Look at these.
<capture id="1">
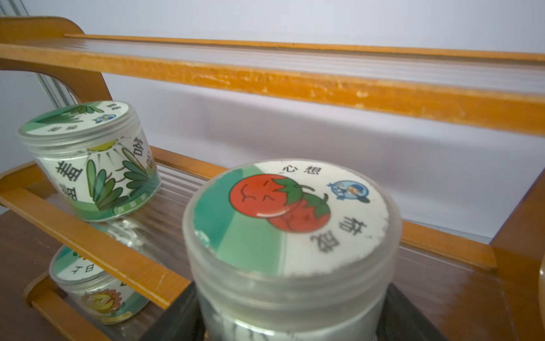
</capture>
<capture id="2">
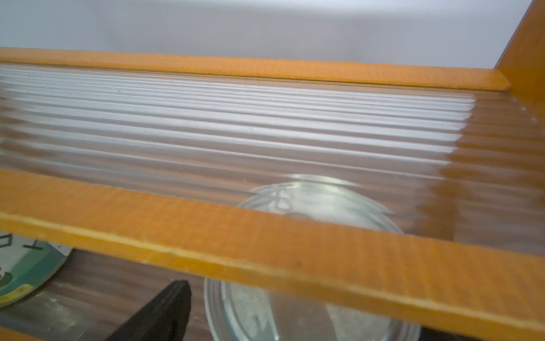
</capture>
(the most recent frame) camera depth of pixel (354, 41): 29.9 cm.
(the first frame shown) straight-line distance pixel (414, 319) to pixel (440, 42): 32.2 cm.
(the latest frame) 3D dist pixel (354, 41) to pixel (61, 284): 42.3 cm.
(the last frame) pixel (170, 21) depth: 32.1 cm.
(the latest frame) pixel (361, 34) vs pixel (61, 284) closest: Pixel (61, 284).
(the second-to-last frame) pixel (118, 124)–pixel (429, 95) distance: 21.7 cm.
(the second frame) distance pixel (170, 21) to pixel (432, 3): 35.1 cm.
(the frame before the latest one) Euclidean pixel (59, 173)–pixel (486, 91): 27.0 cm.
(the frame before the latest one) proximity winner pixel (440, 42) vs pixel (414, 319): Pixel (414, 319).
